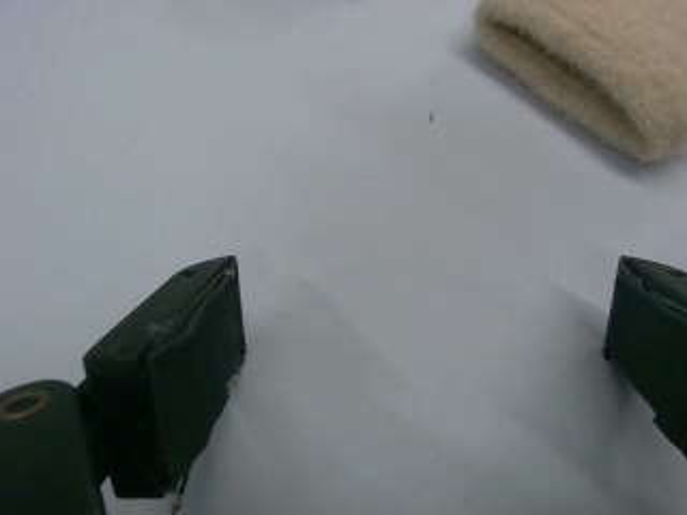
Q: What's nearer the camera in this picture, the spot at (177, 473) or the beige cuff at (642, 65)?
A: The spot at (177, 473)
